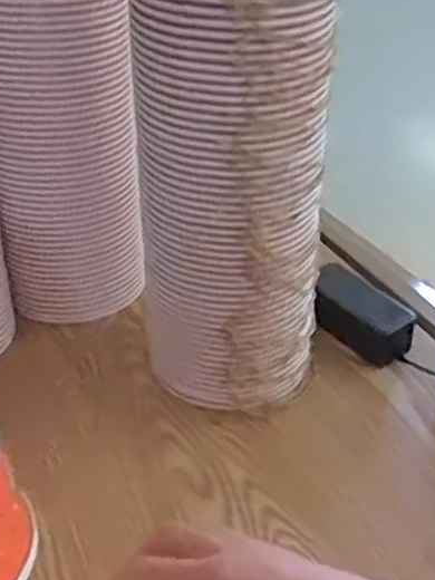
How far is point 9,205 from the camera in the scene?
81.8 centimetres

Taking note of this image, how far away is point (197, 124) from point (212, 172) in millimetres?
42

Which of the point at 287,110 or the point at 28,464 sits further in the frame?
the point at 28,464

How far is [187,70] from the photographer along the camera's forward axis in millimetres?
605

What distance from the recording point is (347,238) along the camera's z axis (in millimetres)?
1045

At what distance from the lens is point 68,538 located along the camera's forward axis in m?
0.66

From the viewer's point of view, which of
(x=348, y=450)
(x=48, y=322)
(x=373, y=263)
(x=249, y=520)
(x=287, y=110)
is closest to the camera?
(x=287, y=110)

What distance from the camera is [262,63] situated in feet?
1.85

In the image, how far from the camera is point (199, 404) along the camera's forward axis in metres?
0.77

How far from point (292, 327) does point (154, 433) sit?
0.538 feet

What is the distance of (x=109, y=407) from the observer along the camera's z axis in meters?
0.77

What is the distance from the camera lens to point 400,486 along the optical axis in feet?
2.36

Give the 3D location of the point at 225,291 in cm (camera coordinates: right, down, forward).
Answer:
(0.8, 0.1, 70.3)

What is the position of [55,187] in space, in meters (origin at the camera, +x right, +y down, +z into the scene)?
(-0.166, -0.105, 0.814)

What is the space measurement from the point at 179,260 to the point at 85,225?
15.7 centimetres

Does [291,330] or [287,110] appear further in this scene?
[291,330]

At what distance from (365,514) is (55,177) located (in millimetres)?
447

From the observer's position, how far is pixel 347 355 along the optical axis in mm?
844

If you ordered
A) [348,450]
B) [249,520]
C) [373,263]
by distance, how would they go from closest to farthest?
[249,520] → [348,450] → [373,263]

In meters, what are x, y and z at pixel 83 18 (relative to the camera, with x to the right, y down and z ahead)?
(-0.124, -0.252, 0.726)

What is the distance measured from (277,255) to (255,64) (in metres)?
0.17

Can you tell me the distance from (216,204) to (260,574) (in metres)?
0.35
